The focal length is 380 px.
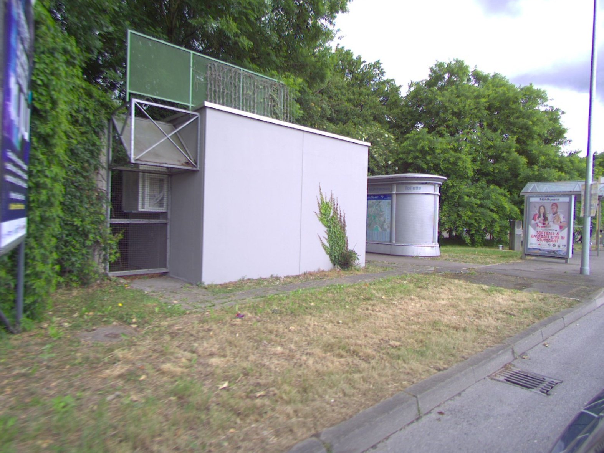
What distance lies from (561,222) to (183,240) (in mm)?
12308

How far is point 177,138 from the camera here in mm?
7806

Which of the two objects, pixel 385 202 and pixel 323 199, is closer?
pixel 323 199

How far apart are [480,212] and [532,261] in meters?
6.53

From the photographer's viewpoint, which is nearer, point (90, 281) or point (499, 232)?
point (90, 281)

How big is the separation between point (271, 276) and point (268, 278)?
27 centimetres

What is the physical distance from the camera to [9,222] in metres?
2.95

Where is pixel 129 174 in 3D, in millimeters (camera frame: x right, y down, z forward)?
(-3909, -1122, 8465)

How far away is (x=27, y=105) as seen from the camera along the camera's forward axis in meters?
3.72

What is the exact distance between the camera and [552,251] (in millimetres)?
13258

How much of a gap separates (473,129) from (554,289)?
15.2m

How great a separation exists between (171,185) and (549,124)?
20682 mm

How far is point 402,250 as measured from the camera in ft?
45.6

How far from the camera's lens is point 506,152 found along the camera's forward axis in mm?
20178

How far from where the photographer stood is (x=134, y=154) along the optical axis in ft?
21.4

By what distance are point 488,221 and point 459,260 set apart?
8.21 metres

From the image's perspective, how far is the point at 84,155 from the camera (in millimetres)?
6612

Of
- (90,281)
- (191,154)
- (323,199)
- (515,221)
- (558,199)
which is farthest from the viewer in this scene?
(515,221)

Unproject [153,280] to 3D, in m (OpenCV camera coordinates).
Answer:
(-3.05, 1.06, 7.70)

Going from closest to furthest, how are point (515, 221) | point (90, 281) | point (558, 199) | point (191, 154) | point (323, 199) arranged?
point (90, 281) → point (191, 154) → point (323, 199) → point (558, 199) → point (515, 221)

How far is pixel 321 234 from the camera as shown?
31.6 ft

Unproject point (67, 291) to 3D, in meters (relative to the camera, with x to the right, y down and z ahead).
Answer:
(-3.83, 1.02, 6.09)

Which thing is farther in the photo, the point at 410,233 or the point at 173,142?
the point at 410,233
